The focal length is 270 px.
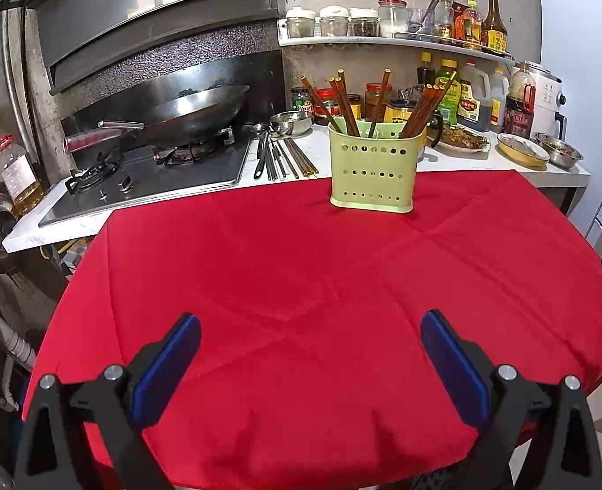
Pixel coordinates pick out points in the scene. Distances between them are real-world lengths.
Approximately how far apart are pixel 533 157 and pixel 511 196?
0.818 feet

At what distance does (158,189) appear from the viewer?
563 mm

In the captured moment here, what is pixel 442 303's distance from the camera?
0.290 meters

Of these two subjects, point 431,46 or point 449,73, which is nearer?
point 431,46

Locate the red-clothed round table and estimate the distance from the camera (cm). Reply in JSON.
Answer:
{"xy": [310, 279], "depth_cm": 34.1}

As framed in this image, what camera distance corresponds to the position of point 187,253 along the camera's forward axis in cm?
39.6

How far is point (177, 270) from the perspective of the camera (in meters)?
0.373

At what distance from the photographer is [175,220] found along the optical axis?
468mm

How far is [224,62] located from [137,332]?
79.8cm

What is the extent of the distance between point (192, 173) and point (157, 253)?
0.889 ft

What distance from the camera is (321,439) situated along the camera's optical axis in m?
0.197

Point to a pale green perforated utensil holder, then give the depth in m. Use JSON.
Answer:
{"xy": [371, 170], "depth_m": 0.395}

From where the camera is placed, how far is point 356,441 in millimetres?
192

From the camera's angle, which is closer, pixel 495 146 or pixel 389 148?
pixel 389 148

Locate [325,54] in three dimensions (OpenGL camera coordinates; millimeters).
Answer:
(72, 598, -709)

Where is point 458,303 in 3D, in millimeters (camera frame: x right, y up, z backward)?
(188, -72, -285)

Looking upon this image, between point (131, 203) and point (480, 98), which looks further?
point (480, 98)

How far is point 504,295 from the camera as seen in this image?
0.279 m

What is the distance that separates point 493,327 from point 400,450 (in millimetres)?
177
